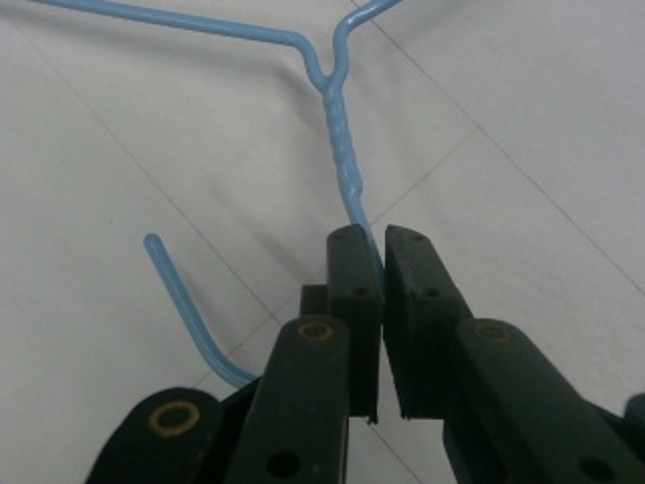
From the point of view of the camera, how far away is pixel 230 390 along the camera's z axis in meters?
0.145

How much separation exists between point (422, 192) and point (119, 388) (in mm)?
121

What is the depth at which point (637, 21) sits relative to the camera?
0.458ft

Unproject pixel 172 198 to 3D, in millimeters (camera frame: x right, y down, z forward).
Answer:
(-51, -15, 151)

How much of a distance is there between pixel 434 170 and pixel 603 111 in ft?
0.190

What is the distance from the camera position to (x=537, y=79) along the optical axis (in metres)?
0.142

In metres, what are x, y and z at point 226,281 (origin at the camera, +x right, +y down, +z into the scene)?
(-0.032, 0.013, 0.148)

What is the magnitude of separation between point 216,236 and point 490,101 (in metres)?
0.102

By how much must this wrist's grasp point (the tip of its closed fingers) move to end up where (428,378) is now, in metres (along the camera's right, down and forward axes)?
(0.006, 0.017, -0.038)

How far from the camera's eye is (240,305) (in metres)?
0.147

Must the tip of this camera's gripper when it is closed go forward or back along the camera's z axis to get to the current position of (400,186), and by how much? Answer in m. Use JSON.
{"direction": "forward", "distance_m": 0.032}

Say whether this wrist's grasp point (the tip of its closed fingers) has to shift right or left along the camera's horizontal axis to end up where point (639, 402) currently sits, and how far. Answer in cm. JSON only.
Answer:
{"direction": "right", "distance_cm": 3.0}

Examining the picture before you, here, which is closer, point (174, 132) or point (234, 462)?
point (234, 462)

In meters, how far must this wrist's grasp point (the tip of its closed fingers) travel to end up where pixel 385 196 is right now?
0.040

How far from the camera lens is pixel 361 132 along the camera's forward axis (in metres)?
0.146

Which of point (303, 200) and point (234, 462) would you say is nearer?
point (234, 462)

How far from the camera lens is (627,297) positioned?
13.5cm

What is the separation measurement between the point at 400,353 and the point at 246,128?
0.101 m

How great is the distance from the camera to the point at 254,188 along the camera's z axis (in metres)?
0.149

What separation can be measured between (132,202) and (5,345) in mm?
67

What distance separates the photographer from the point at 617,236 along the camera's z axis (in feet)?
0.448

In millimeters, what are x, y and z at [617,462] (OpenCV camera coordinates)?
(31, 23, 45)

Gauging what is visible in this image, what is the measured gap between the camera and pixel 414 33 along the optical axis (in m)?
0.146
